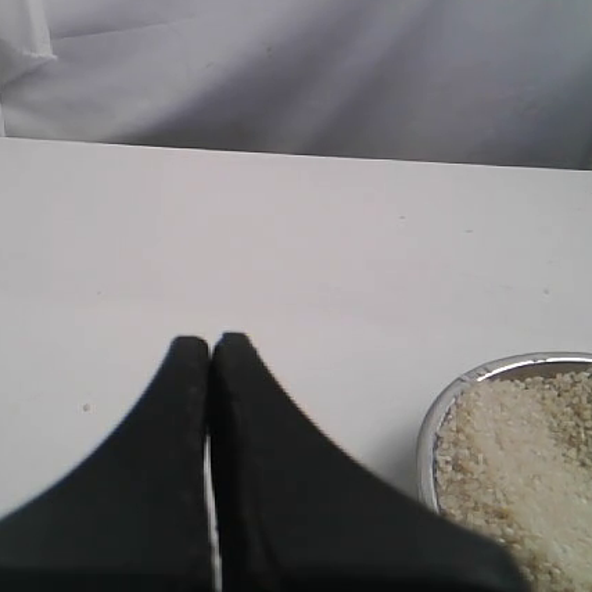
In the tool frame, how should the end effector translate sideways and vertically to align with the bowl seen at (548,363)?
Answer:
0.176m right / 0.119m down
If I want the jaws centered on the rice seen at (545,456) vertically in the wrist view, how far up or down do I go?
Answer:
0.146m down
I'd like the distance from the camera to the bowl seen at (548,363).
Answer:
approximately 0.357m
